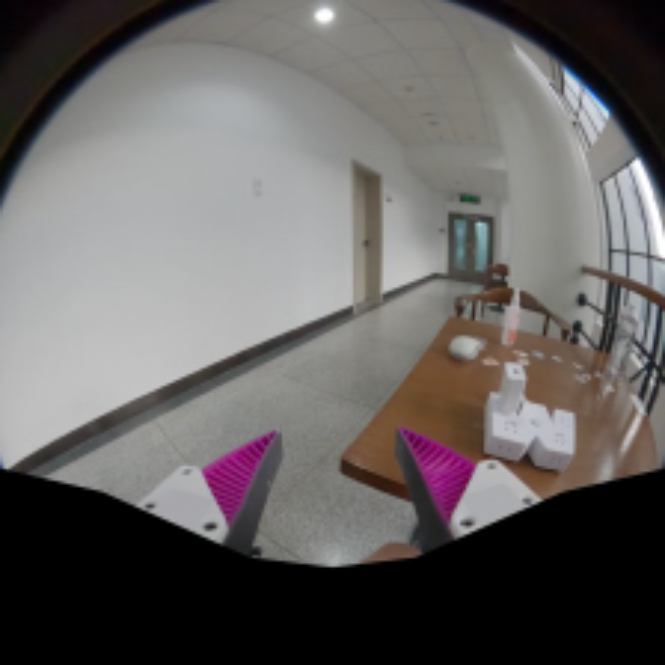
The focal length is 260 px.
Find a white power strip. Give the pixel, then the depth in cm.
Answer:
(515, 434), 24.2 cm

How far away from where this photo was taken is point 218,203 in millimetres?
1656

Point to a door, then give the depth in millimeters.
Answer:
(366, 238), 3874 millimeters

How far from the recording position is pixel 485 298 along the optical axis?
1206mm

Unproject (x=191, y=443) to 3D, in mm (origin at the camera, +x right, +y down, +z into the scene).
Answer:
(-763, 604, 1152)

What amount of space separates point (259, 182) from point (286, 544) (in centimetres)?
244.3

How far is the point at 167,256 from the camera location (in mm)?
1438

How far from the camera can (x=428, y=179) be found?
206.77 inches

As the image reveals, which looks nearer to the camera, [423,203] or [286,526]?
[286,526]

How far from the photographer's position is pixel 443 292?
16.757 ft

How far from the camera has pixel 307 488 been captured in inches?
37.92

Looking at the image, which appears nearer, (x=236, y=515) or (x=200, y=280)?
(x=236, y=515)

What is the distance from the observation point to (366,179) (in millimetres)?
3611

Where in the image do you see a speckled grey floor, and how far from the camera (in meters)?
(268, 402), 1.596 meters

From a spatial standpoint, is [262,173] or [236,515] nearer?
[236,515]

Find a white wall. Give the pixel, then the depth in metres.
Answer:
(149, 238), 1.293 metres

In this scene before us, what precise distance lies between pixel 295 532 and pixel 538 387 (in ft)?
2.996

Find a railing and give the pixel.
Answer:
(618, 298)

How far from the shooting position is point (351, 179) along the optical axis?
3006 millimetres

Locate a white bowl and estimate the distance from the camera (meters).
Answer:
(467,348), 0.506 meters

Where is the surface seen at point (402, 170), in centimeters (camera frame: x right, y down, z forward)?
(136.2, -316.9, 427.1)

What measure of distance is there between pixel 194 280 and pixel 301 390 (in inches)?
43.00

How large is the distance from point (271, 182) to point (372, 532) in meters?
2.547
